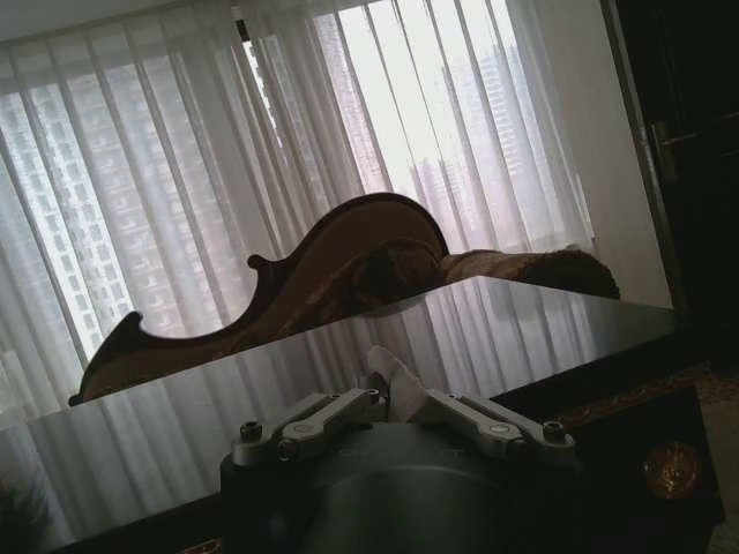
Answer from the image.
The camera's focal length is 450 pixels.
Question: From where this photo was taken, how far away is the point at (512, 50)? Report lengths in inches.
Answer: 102.9 in

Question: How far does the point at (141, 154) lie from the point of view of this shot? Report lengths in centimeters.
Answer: 238.2 cm

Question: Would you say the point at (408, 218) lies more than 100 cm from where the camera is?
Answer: yes

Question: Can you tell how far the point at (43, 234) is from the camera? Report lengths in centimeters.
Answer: 233.6 cm

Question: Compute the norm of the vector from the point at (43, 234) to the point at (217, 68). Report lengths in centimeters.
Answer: 126.9 cm

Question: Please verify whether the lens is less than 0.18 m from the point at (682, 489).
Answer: no

